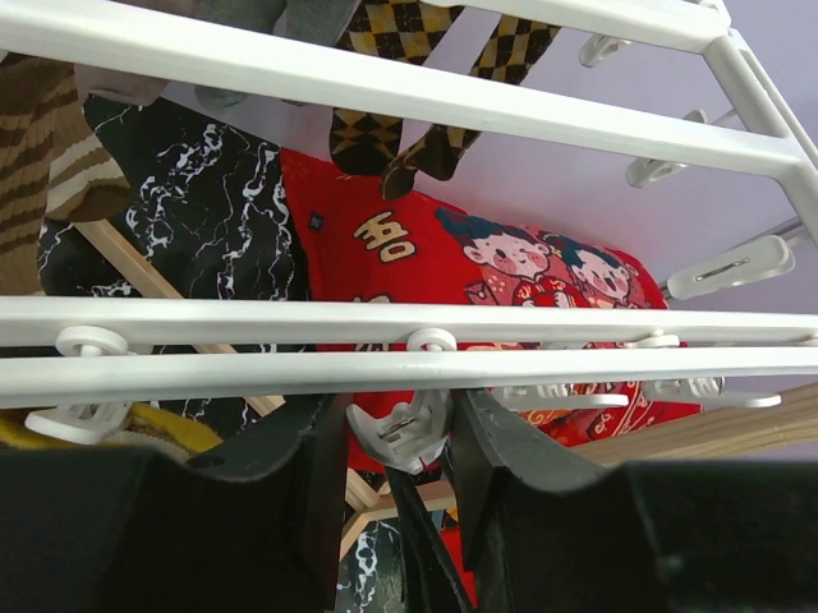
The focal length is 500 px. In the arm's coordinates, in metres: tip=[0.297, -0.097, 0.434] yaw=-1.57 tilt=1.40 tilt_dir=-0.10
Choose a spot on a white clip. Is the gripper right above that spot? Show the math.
White clip: pixel (407, 439)
Spot straight below the gripper: (404, 375)
Offset right in the picture ≈ -0.005 m
Offset up in the picture ≈ -0.022 m
Picture right, in the arm's axes = (cos(yaw), sin(yaw)) = (cos(-1.57), sin(-1.57)) = (0.001, -1.000)
Picture up, in the arm's axes = (-sin(yaw), cos(yaw)) = (1.000, 0.001)
Move = offset right × picture right + offset up × picture up = -0.005 × (0.001, -1.000) + (-0.022) × (1.000, 0.001) = (-0.022, 0.005) m
Goal = tip + move = (0.297, -0.097) + (-0.022, 0.005) = (0.275, -0.092) m
Length of the move = √((-0.022)² + 0.005²) = 0.023 m
Lined up (within 0.02 m)? 0.023 ≥ 0.02, so no
